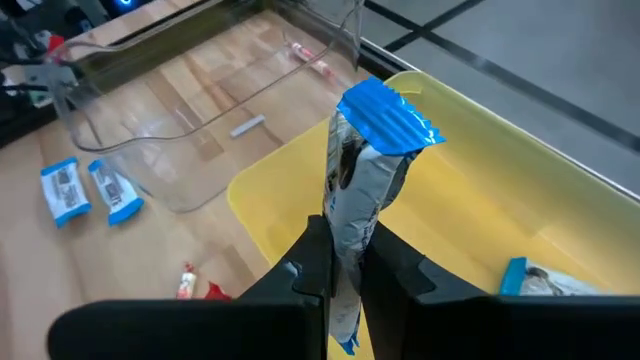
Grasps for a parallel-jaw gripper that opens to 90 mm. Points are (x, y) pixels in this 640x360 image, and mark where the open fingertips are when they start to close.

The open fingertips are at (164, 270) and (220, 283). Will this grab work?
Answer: No

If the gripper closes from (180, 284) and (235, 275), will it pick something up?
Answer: No

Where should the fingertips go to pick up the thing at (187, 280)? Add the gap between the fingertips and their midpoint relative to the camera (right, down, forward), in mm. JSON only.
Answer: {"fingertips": [[172, 281], [210, 276]], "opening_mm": 32, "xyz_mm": [-100, 81, 259]}

